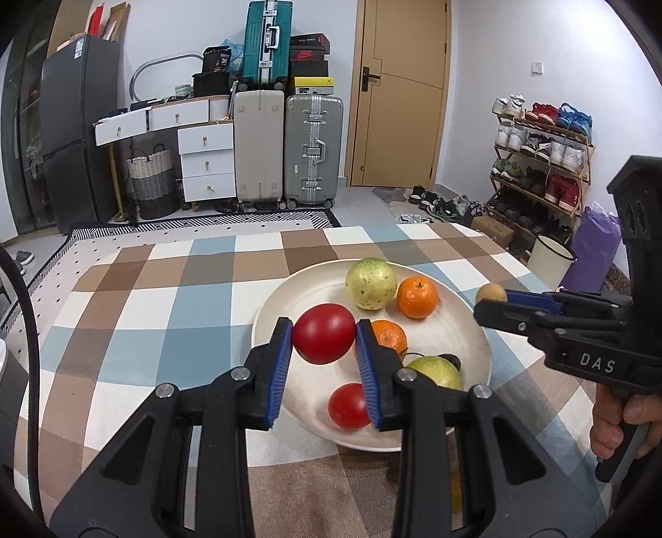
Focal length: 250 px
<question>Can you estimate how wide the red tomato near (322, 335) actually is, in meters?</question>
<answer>roughly 0.030 m</answer>
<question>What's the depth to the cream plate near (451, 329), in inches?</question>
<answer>roughly 8.5 in</answer>
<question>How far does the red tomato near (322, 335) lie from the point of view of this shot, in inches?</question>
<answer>roughly 4.2 in</answer>
